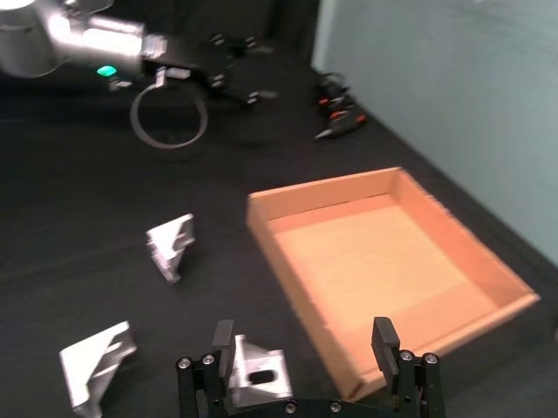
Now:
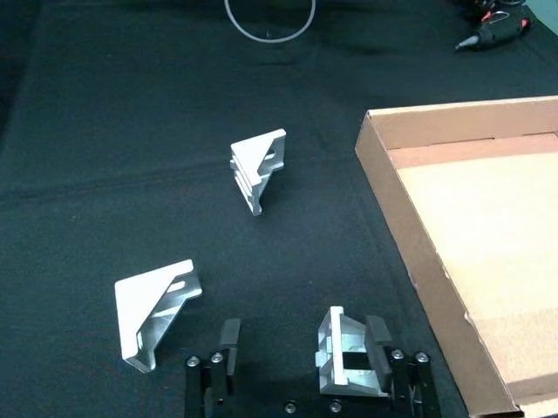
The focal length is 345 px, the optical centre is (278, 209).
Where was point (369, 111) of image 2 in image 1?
[250, 195]
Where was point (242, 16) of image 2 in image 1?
[148, 125]
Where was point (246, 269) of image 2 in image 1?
[170, 325]
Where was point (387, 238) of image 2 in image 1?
[276, 284]
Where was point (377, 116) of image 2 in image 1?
[256, 197]
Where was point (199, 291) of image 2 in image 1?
[133, 348]
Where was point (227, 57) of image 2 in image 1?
[138, 158]
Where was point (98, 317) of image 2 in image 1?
[44, 387]
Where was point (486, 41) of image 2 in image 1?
[337, 132]
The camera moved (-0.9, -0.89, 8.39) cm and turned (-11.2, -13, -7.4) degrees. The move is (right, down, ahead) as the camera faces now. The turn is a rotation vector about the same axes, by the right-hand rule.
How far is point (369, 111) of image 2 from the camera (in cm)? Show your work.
In image 1: (250, 195)
Lens distortion: small
Corrected for the turn = (250, 195) rotated by (11.2, 13, 7.4) degrees = (336, 127)
Shift in x = 336 - 369 = -33 px
Pixels from centre = 336 - 278 = 58 px
Depth = (focal length * move right - pixels from centre * move ahead) / shift = (345 * (-0.9) - 58 * 8.39) / (-33) = (-310.5 - 486.62) / (-33) = -797.12 / (-33) = 24.2 cm
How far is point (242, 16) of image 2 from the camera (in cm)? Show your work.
In image 1: (148, 125)
Lens distortion: small
Corrected for the turn = (148, 125) rotated by (11.2, 13, 7.4) degrees = (242, 44)
Shift in y = 44 - 16 = 28 px
Pixels from centre = 44 - 209 = -165 px
Depth = (focal length * move down - pixels from centre * move ahead) / shift = (345 * (-0.89) - (-165) * 8.39) / 28 = (-307.05 - (-1384.35)) / 28 = 1077.3 / 28 = 38.5 cm
